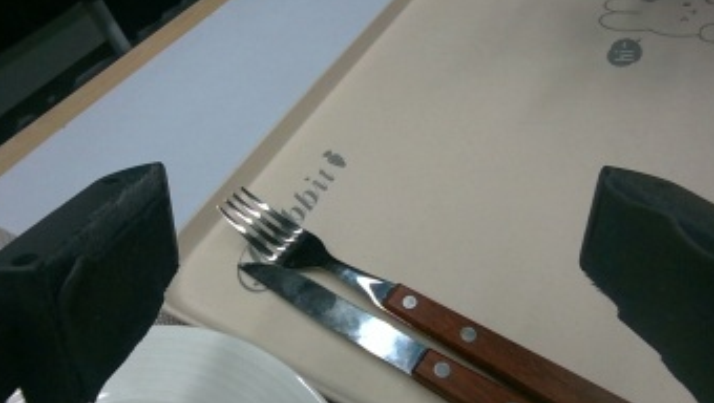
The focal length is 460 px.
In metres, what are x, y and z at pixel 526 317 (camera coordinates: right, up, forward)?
(0.068, -0.047, 0.185)

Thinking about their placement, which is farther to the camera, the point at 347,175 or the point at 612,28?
the point at 612,28

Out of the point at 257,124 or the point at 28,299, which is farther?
the point at 257,124

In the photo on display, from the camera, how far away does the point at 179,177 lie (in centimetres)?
30.5

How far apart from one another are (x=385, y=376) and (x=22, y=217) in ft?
0.940

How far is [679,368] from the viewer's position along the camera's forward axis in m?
0.072

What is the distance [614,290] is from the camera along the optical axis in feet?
0.280

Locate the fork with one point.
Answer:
(322,257)

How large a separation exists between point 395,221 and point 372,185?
0.103ft

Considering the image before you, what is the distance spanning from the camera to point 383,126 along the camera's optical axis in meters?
0.292

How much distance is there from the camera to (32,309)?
60mm

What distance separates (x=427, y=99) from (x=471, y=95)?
2.8 cm

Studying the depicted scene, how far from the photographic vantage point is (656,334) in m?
0.076

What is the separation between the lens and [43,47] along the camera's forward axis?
156.1 centimetres

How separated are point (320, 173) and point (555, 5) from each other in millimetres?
230

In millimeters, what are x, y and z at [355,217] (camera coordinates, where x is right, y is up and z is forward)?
(-1, -8, 242)

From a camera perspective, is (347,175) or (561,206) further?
(347,175)

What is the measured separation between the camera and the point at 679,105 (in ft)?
0.810
